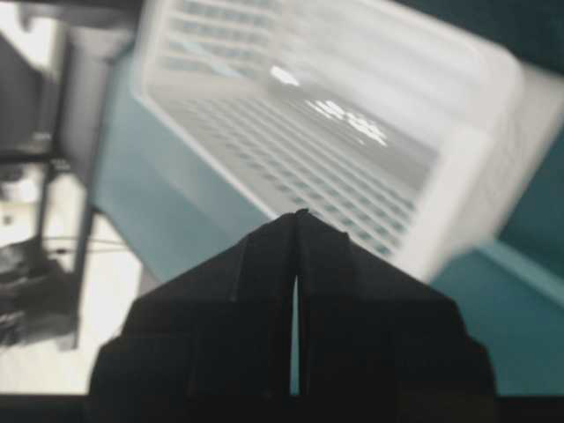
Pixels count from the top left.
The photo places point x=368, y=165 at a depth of 43 cm.
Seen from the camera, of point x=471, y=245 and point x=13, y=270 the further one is point x=13, y=270.
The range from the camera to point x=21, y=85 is 187 cm.
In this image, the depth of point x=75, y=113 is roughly 87 cm.
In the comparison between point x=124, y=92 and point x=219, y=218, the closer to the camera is point x=219, y=218.
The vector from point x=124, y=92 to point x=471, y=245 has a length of 52 cm.
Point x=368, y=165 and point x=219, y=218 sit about 23 cm from each other.
